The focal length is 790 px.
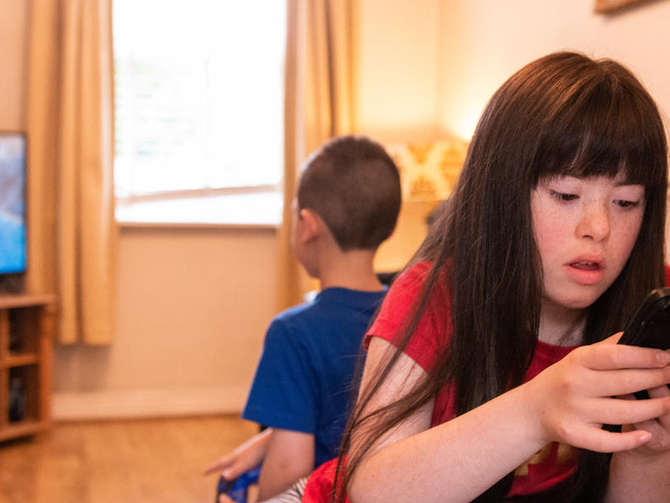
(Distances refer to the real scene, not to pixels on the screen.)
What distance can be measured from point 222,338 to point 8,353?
3.25ft

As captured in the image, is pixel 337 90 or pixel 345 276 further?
pixel 337 90

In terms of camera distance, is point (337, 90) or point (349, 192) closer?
point (349, 192)

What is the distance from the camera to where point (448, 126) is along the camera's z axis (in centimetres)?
394

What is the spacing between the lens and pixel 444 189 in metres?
3.28

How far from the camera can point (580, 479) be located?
0.78 m

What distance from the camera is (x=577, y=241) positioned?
733mm

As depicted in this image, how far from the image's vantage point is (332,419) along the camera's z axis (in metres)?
1.29

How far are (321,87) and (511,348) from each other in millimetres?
3062

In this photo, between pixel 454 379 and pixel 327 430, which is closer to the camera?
pixel 454 379

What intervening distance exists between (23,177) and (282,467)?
7.88 ft

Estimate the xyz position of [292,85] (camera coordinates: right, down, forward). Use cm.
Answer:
(-20, -79, 375)

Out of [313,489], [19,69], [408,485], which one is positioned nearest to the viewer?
[408,485]

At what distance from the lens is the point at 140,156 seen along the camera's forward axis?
373 centimetres

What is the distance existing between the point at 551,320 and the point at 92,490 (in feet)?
7.37

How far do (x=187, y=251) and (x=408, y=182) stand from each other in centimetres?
112

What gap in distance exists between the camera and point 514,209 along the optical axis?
2.49ft

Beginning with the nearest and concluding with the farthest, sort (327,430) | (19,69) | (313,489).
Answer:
(313,489), (327,430), (19,69)

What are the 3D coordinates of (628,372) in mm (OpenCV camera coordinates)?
(214, 88, 574)

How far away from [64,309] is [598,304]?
2.99 meters

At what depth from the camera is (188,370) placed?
3776 millimetres

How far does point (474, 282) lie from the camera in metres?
0.77

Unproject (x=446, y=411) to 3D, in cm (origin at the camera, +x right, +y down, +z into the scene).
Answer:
(11, 16, 79)
